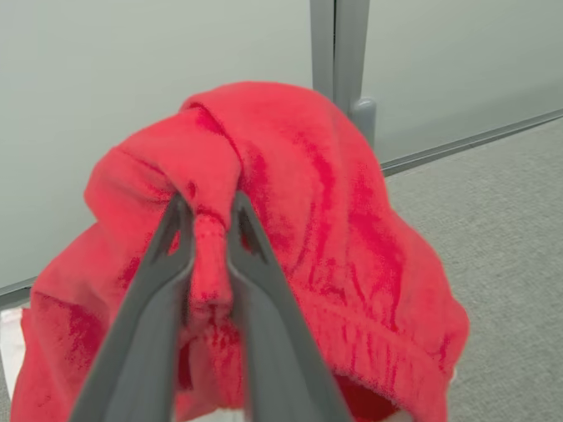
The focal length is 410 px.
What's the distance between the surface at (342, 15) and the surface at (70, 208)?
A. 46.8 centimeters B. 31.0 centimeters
A. 46.8 centimeters

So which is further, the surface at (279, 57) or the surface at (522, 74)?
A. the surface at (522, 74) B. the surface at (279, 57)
A. the surface at (522, 74)

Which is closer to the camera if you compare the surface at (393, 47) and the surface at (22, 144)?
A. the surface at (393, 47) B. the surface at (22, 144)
B. the surface at (22, 144)

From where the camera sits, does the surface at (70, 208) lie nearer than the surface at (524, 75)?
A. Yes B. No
A. Yes

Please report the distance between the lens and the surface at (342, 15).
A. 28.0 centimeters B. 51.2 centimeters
B. 51.2 centimeters

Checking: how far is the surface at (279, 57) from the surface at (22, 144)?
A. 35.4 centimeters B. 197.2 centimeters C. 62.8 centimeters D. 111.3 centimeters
A. 35.4 centimeters

